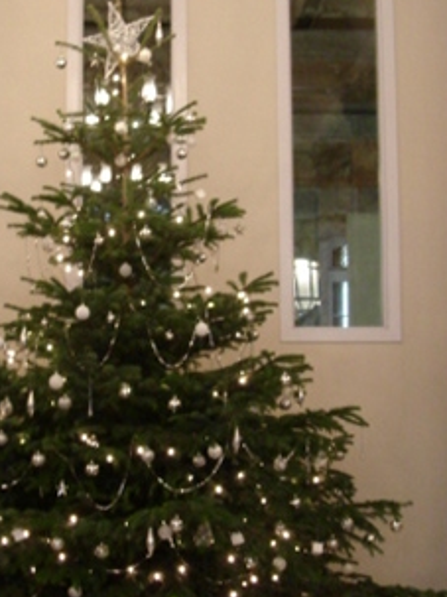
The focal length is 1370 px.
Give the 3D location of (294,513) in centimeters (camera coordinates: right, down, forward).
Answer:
(29, 88, 565)

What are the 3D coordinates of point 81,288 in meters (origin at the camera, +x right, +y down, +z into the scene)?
(-0.59, -0.04, 5.63)

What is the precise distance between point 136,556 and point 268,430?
0.76m

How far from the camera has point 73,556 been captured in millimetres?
5304

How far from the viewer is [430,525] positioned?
710cm

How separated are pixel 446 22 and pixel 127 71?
1933 millimetres

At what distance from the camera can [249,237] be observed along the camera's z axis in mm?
7207

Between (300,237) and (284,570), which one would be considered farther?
(300,237)

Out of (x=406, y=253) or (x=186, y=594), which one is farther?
(x=406, y=253)

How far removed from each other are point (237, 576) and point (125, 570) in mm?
465

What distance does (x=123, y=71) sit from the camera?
19.7ft

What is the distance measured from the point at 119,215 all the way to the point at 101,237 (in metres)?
0.12

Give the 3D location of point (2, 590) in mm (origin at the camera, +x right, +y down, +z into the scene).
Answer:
(-875, 1157, 5384)

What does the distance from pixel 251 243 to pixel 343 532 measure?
192 centimetres

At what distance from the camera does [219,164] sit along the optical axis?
7.24 metres

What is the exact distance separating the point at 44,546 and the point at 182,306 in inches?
44.3

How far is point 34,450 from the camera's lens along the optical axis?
5.38 meters

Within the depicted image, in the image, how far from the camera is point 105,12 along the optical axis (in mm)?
7305

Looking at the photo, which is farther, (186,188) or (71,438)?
(186,188)

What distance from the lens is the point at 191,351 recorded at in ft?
18.5

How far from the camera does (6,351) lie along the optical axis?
583 cm
